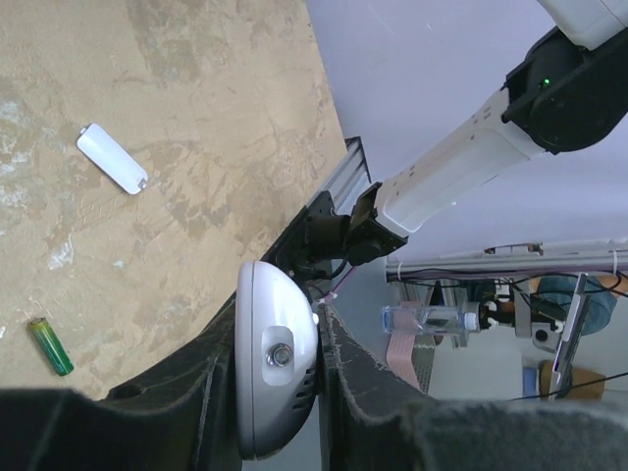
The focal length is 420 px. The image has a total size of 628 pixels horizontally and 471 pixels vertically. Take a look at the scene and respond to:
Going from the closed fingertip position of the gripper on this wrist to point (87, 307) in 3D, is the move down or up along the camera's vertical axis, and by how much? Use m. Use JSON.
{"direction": "down", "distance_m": 0.029}

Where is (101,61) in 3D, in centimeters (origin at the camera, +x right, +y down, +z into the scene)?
(-17.2, -14.1, 33.8)

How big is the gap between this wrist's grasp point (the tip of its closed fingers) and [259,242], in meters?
0.372

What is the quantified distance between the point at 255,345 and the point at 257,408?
0.021m

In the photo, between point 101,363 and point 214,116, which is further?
point 214,116

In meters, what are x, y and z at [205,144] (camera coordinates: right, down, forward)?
(-0.114, -0.095, 0.443)

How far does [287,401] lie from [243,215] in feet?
1.425

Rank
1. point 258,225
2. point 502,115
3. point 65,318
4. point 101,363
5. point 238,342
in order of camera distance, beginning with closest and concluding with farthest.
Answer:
point 238,342 → point 65,318 → point 101,363 → point 502,115 → point 258,225

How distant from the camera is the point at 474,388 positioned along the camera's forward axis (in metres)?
2.856

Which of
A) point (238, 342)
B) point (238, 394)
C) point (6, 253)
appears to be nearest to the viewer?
point (238, 394)

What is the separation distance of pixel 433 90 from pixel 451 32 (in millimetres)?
94

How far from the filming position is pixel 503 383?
110.00 inches

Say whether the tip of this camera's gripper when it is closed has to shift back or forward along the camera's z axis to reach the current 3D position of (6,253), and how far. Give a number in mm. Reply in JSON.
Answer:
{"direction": "forward", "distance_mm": 117}

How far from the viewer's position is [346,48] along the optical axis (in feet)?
2.437

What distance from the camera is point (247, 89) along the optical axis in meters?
0.516

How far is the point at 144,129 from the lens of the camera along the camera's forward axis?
0.371 m

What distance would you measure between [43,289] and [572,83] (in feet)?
1.357

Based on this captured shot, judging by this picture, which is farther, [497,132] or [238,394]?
[497,132]

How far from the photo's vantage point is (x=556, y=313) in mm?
810

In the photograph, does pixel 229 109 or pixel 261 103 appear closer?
pixel 229 109

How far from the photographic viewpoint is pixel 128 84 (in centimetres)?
35.9

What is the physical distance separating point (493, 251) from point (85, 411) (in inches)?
36.12

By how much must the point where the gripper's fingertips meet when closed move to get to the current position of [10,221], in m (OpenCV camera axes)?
(-0.188, -0.035, 0.121)

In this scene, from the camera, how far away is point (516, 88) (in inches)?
15.18

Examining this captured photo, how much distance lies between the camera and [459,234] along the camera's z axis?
0.874m

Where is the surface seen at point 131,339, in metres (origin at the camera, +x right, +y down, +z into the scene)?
(-0.150, 0.085, 0.344)

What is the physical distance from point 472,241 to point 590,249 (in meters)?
0.208
